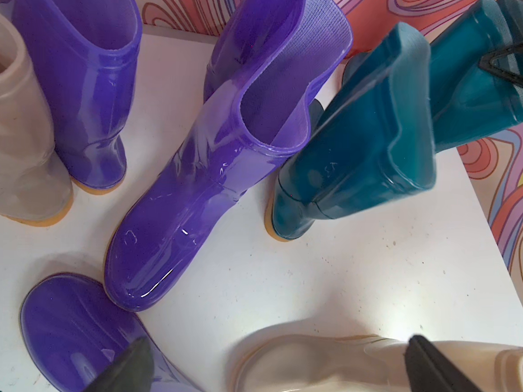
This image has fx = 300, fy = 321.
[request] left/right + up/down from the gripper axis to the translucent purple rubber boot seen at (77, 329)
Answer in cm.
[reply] 18.4 cm to the left and 14.9 cm down
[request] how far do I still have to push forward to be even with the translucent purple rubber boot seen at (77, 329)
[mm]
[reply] 128 mm
